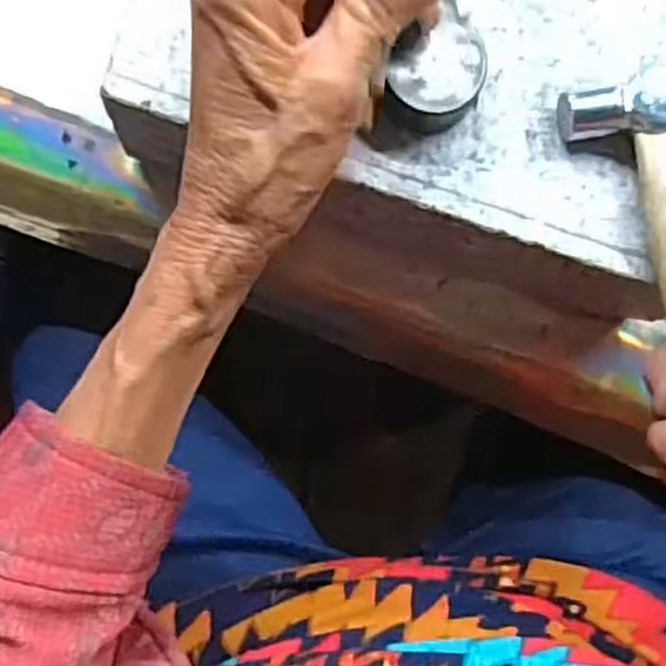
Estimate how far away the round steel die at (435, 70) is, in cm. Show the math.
Endpoints: (388, 114), (482, 40)
Actual size ≈ 4.3 cm
Size in the image = √((482 - 388)² + (114 - 40)²) = 120 px
Focal length ≈ 840 px
Distance = focal length · actual size / size in the image = 840 · 4.3 / 120 = 30.1 cm
